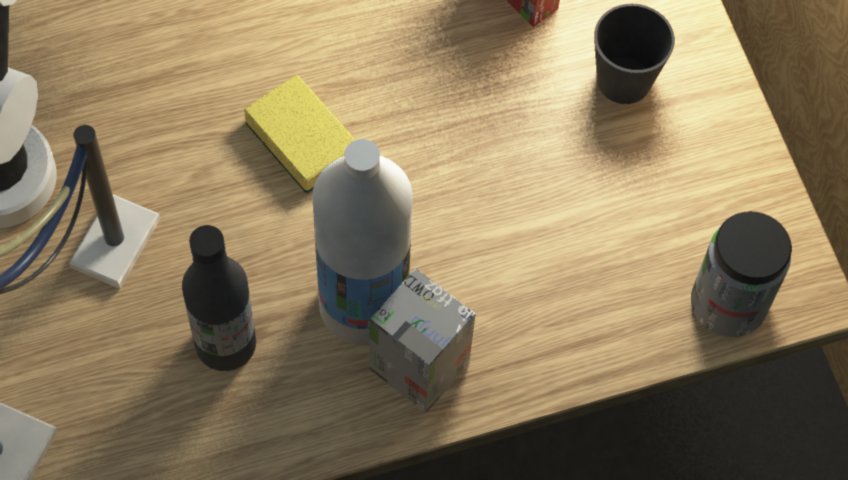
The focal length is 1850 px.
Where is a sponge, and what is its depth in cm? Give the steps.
Position in the image: (298, 130)
Endpoints: (272, 154), (326, 107)
Apparent size = sqrt((326 - 272)^2 + (154 - 107)^2) = 72 px
True size ≈ 7.4 cm
Depth = focal length * true size / apparent size = 1850 * 7.4 / 72 = 190.1 cm
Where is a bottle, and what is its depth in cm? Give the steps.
Position in the image: (218, 303)
Endpoints: (185, 305), (248, 291)
Apparent size = sqrt((248 - 185)^2 + (305 - 291)^2) = 65 px
True size ≈ 5.8 cm
Depth = focal length * true size / apparent size = 1850 * 5.8 / 65 = 165.1 cm
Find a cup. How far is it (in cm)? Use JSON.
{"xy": [631, 50], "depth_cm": 194.1}
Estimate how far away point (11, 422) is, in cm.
174.7
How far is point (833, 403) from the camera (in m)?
2.545
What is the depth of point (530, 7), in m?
1.945
